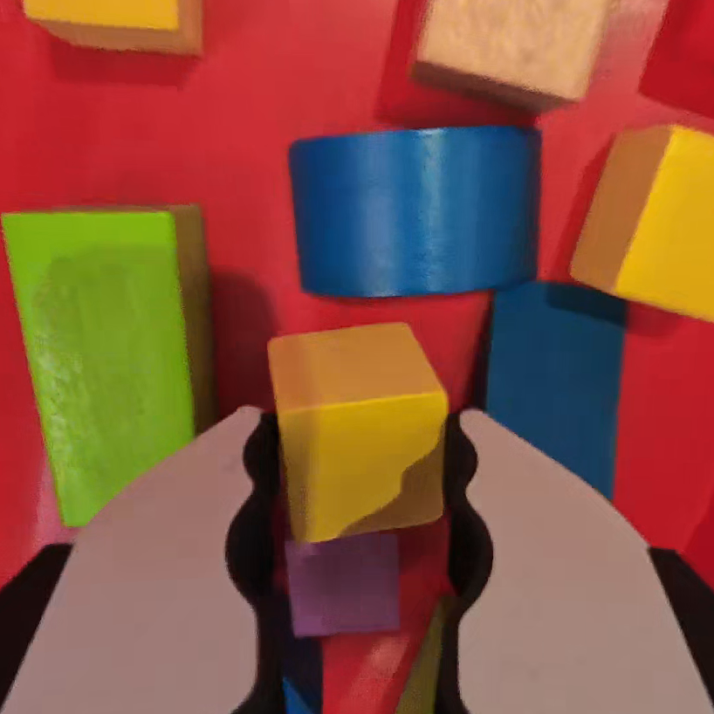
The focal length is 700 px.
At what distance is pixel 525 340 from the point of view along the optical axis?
157 millimetres

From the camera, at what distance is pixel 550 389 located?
0.15 meters

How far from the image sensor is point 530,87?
0.13m

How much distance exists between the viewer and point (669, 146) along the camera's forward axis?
0.419 ft

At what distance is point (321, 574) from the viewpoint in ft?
0.49

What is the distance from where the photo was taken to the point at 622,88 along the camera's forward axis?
0.15 m

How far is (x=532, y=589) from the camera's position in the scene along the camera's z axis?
82mm

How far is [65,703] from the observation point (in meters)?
0.07
